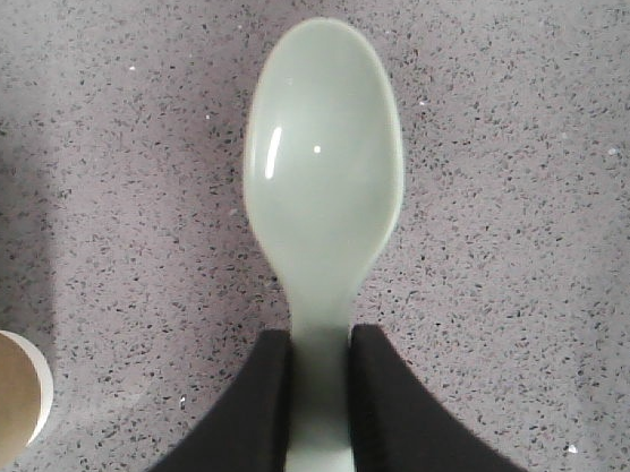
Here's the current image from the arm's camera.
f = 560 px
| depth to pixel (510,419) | 10.0 in. |
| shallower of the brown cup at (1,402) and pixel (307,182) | Pixel (307,182). |
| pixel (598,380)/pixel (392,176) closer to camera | Pixel (392,176). |
